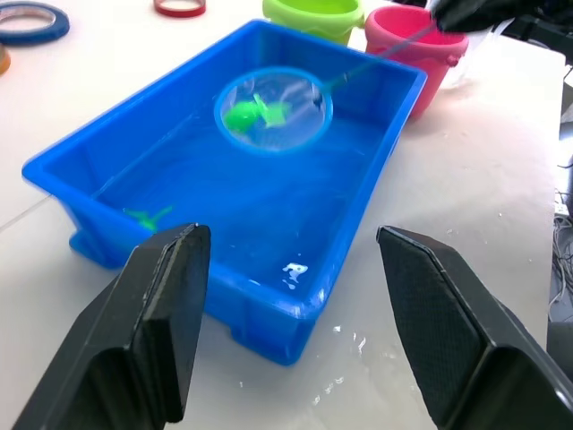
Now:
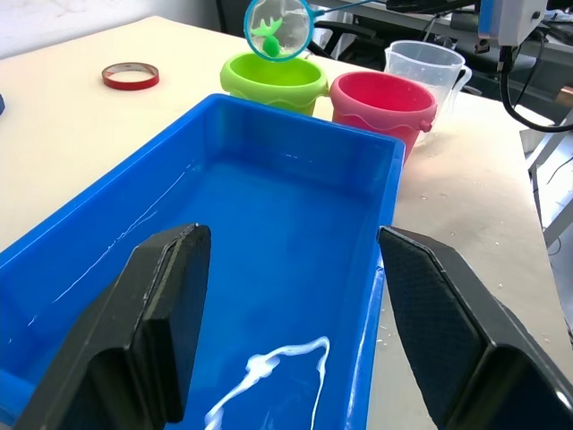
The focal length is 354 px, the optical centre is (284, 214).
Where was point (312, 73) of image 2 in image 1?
[350, 4]
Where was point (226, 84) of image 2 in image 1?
[267, 10]
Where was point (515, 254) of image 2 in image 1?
[523, 193]
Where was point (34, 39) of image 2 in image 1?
out of view
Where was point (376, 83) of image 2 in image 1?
[413, 18]
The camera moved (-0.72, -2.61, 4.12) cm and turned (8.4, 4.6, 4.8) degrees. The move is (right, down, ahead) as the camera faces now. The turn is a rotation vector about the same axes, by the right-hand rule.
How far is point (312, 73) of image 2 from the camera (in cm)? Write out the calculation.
Same point in image 1: (350, 4)
Lens distortion: small
Corrected for the turn = (350, 4) rotated by (-8.4, -4.6, -4.8) degrees = (303, 67)
Shift in x = 303 - 312 = -9 px, too small to triangulate
Depth by eye ≈ 41.3 cm
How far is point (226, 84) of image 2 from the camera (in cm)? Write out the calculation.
Same point in image 1: (267, 10)
Lens distortion: small
Corrected for the turn = (267, 10) rotated by (-8.4, -4.6, -4.8) degrees = (227, 76)
Shift in y = 76 - 84 = -8 px, too small to triangulate
Depth by eye ≈ 38.7 cm
